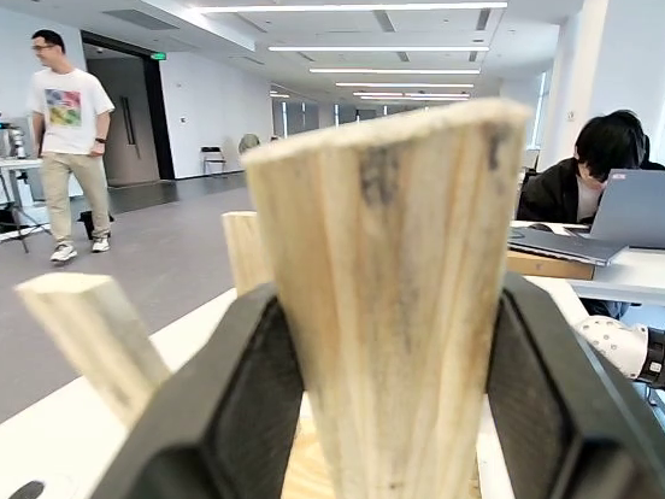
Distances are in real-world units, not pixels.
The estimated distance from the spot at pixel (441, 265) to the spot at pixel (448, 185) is 1.4 centimeters.
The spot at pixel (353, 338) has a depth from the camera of 7.0 centimeters.
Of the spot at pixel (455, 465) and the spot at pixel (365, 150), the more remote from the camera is the spot at pixel (455, 465).
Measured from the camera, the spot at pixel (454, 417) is 7.7 centimeters away.
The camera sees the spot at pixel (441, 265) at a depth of 6.1 centimeters.
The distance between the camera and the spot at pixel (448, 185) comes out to 5.5 centimeters.
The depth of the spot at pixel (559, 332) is 6.0 centimeters.
